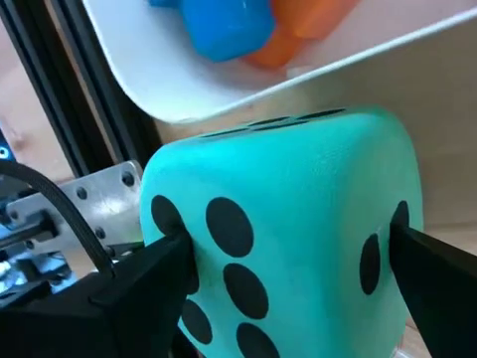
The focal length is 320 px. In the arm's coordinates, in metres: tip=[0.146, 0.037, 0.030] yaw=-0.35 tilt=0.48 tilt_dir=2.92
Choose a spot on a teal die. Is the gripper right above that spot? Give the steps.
Teal die: at (282, 229)
Going straight down, the gripper lands at: (294, 238)
Offset right in the picture ≈ 0.008 m (measured in the arm's xy plane; from this camera angle, the point appears left of the landing spot)
Offset up in the picture ≈ 0.020 m
Picture right, in the arm's axes = (cos(yaw), sin(yaw)) = (cos(-0.35), sin(-0.35)) = (0.939, -0.343)
Picture up, in the arm's axes = (-sin(yaw), cos(yaw)) = (0.343, 0.939)
Move = offset right * picture right + offset up * picture up = 0.008 * (0.939, -0.343) + 0.020 * (0.343, 0.939) = (0.014, 0.016) m
New position = tip + move = (0.146, 0.037) + (0.014, 0.016) = (0.160, 0.053) m
Distance to move = sqrt(0.014^2 + 0.016^2) = 0.021 m
Lined up (within 0.02 m)? 0.021 >= 0.02, so no
